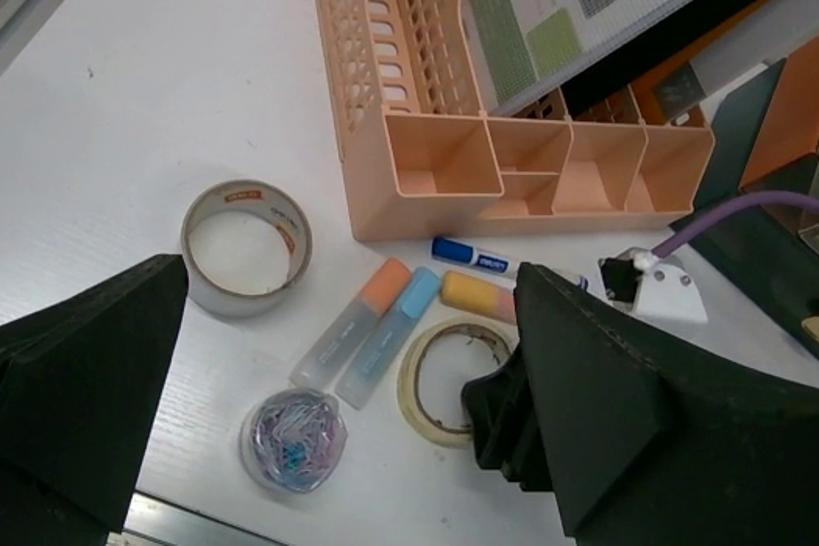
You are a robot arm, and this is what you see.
> Suppose the arm on whichever side of the frame is closer handles the tape roll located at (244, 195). Is that the right-side arm?
no
> If the two vertical halves of the frame changed places, would the tape roll be found to the right of the centre line?
yes
